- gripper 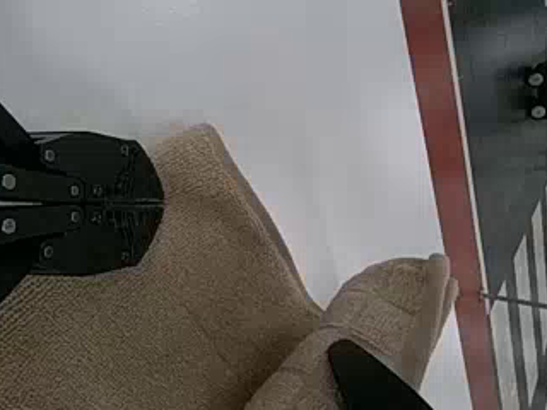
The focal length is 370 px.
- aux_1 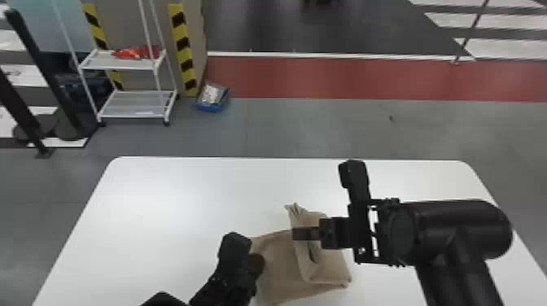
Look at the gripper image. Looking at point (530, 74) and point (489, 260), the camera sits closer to point (489, 260).
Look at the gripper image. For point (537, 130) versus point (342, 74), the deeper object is point (537, 130).
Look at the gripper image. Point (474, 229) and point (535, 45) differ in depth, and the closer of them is point (474, 229).
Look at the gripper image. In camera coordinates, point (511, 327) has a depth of 3.94 meters.
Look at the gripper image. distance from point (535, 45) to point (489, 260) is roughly 3.22 meters
